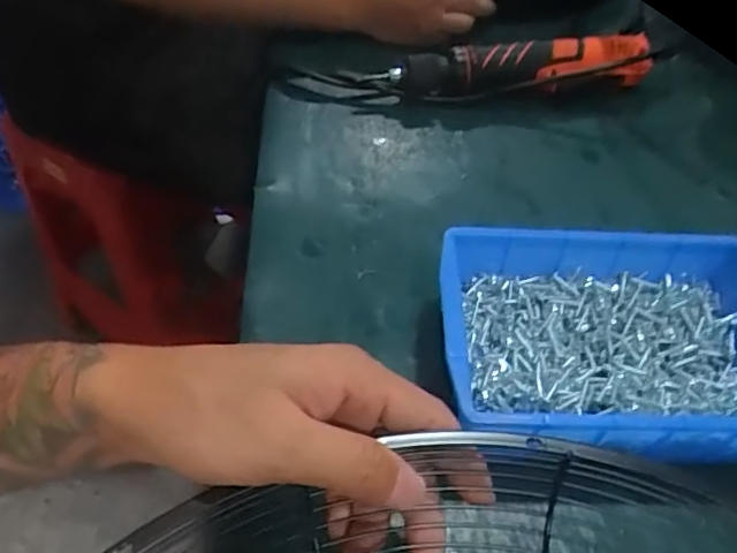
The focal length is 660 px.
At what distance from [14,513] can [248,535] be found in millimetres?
933

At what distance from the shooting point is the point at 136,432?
0.859 feet

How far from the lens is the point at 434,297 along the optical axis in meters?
0.446

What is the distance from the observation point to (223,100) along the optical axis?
68.2 centimetres

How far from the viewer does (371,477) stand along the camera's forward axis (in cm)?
26.0

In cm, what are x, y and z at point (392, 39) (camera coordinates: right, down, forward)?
(2.4, -23.8, 66.4)

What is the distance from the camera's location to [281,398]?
0.257m

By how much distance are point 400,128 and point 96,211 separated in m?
0.570

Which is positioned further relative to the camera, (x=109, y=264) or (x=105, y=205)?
(x=109, y=264)

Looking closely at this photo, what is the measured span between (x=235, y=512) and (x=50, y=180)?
76.1 centimetres

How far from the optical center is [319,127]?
552 millimetres

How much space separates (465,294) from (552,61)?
0.869 feet

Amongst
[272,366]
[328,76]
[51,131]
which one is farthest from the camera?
[51,131]

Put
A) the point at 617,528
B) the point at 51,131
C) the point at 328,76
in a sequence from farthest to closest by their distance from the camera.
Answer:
the point at 51,131, the point at 328,76, the point at 617,528

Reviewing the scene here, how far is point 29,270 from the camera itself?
1416 mm

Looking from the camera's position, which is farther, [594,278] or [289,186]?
[289,186]

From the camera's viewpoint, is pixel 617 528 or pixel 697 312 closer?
pixel 617 528

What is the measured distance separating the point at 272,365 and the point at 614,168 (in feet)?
1.352

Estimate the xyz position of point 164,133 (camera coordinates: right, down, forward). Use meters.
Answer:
(-0.234, -0.164, 0.756)

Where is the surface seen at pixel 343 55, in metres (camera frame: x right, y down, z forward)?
(-0.023, -0.202, 0.604)

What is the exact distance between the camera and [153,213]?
90.5 cm

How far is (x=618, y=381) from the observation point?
38.9 cm

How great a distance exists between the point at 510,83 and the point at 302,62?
0.187m
